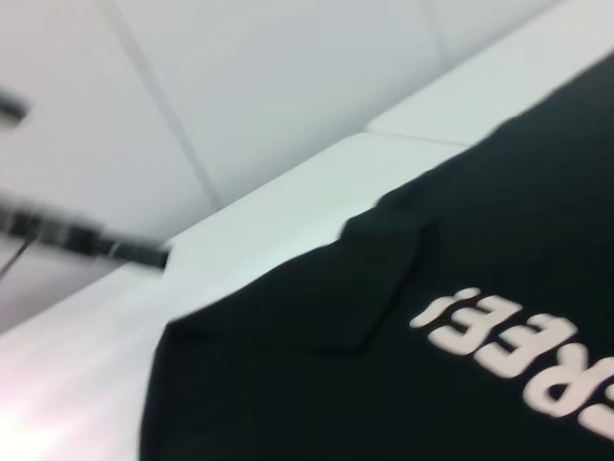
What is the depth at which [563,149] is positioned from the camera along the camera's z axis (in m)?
0.575

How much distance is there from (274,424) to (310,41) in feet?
1.898

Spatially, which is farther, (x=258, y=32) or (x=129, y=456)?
(x=258, y=32)

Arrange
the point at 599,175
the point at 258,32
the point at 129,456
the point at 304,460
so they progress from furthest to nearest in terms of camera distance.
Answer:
1. the point at 258,32
2. the point at 599,175
3. the point at 129,456
4. the point at 304,460

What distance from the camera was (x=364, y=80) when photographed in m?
0.898

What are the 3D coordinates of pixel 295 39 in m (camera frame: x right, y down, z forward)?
(-0.015, -0.249, 0.845)

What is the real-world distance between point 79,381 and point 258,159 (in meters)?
0.399

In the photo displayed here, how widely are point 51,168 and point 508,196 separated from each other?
525 mm

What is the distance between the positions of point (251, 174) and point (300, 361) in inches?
17.77

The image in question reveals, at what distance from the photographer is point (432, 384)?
0.385 meters

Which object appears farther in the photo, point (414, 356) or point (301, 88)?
point (301, 88)

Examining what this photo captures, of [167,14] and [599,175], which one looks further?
[167,14]

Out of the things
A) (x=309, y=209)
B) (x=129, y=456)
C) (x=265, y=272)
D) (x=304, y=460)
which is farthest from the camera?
(x=309, y=209)

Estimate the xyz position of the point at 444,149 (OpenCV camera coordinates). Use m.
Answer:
(0.145, -0.086, 0.684)

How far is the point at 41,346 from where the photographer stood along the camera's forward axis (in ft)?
2.144

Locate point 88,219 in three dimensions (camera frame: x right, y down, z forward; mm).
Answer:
(-266, -14, 803)

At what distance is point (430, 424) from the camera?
359 mm

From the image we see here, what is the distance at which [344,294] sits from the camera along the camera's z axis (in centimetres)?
50.8

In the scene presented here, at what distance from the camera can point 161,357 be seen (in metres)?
0.529

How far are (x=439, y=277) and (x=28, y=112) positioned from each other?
20.51 inches

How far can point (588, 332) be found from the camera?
14.65 inches

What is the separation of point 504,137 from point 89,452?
46.4 centimetres

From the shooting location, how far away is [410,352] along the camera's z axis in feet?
1.375
